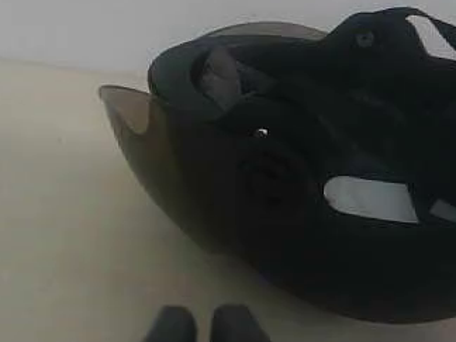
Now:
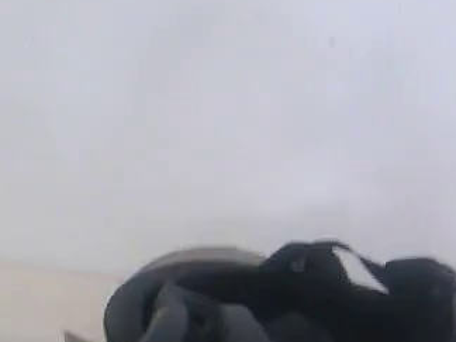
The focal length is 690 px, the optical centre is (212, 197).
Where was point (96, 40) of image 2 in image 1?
out of view
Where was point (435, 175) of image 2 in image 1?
out of view
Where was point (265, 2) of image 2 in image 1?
out of view
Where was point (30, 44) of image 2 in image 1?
out of view
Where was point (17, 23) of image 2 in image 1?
out of view
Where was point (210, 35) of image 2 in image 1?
out of view
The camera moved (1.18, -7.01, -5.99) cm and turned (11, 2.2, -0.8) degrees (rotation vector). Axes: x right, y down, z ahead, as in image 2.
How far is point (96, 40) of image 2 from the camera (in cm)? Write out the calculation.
Match in image 1: out of view, so can't triangulate
Estimated depth ~ 68.9 cm
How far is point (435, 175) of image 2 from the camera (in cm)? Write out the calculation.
Match in image 1: out of view, so can't triangulate
Estimated depth ~ 74.7 cm
